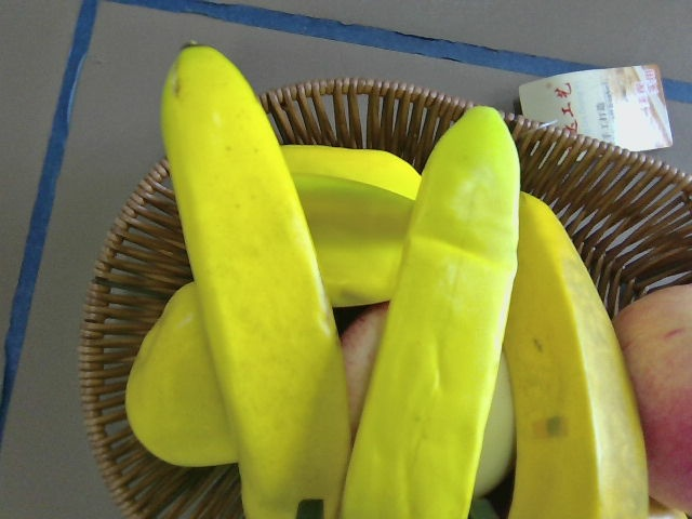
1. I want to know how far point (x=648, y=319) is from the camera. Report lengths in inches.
7
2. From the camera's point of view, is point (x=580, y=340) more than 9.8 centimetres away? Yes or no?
Yes.
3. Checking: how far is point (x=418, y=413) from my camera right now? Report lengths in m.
0.13
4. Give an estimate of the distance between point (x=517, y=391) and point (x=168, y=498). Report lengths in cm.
15
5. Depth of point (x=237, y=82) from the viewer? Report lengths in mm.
154
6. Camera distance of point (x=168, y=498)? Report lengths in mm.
215
